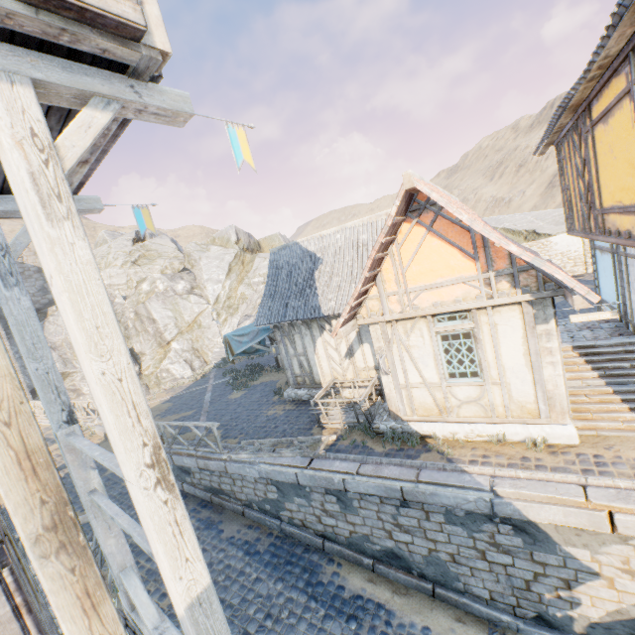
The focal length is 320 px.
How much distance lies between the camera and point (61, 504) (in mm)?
1968

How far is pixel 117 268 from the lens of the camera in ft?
115

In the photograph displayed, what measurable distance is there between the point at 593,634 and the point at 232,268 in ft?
116

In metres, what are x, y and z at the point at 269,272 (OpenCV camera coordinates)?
(-2.16, -2.03, 14.27)

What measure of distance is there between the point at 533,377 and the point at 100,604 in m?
7.96

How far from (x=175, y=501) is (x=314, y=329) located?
9.98m

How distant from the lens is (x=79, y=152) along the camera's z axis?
2275mm

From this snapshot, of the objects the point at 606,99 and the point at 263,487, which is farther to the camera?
the point at 263,487

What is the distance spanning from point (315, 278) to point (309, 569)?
9242mm

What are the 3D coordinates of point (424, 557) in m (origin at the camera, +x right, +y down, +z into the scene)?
(2.46, 5.52, 7.32)

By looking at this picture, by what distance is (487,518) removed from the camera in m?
6.33

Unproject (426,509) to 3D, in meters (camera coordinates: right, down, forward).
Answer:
(2.38, 4.21, 6.96)

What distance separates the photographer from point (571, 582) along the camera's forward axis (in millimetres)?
5879

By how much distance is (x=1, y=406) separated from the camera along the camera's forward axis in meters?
1.82

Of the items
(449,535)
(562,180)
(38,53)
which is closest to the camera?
(38,53)

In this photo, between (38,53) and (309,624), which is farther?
(309,624)

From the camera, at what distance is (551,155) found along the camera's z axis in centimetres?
7625

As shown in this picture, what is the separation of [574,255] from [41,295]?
47.4 meters

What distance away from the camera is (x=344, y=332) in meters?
7.81

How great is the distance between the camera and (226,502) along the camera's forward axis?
34.1 ft

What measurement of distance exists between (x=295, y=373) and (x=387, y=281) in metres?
6.94

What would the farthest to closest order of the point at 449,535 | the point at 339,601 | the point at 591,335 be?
the point at 591,335
the point at 339,601
the point at 449,535

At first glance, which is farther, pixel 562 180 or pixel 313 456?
pixel 562 180
